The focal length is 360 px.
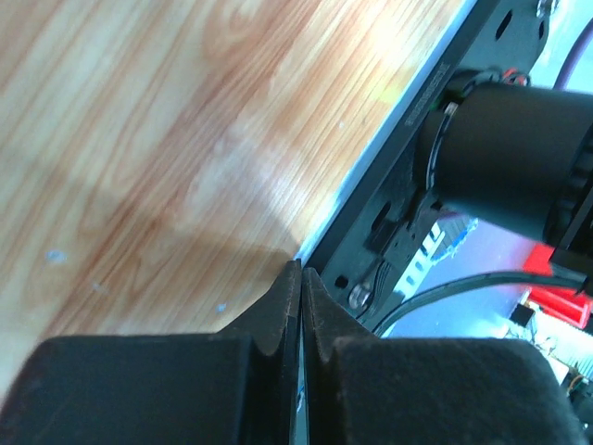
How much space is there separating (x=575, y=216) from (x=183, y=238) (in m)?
0.133

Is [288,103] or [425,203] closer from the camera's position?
[288,103]

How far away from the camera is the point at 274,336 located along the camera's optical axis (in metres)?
0.078

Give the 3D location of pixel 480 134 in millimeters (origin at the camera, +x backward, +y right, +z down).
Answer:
(-143, 71, -36)

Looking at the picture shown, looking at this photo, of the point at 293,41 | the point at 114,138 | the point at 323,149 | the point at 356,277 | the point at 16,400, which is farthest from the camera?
the point at 356,277

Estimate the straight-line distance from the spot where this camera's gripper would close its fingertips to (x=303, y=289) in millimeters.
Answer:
35

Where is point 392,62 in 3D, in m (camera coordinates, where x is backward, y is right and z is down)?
(-0.141, 0.035, -0.064)

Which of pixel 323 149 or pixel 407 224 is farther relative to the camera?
pixel 407 224

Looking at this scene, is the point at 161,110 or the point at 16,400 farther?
the point at 161,110

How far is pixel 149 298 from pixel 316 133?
3.06 inches

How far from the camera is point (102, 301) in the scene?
100mm

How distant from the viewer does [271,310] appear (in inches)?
3.75

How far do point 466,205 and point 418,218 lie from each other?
0.029 metres

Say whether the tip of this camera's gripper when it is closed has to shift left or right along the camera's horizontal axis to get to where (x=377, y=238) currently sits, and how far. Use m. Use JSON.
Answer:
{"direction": "right", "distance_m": 0.036}

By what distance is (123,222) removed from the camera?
9.5 centimetres

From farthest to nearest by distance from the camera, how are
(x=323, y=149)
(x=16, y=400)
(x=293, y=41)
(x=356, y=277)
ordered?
(x=356, y=277)
(x=323, y=149)
(x=293, y=41)
(x=16, y=400)

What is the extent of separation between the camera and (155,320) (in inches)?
4.49

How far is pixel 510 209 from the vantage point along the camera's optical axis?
0.143 m

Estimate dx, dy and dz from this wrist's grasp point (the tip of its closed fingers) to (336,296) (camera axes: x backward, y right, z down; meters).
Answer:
(-0.017, 0.017, 0.014)

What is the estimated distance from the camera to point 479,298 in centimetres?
38.3

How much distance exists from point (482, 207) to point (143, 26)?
13.8 cm

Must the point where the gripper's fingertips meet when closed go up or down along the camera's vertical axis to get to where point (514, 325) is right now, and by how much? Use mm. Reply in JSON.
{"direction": "down", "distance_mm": 133}

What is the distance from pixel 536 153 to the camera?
131 millimetres

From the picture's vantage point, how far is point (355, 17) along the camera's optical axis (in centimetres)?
12.0

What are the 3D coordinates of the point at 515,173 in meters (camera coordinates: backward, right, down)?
(-0.136, 0.081, -0.020)

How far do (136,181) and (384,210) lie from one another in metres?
0.107
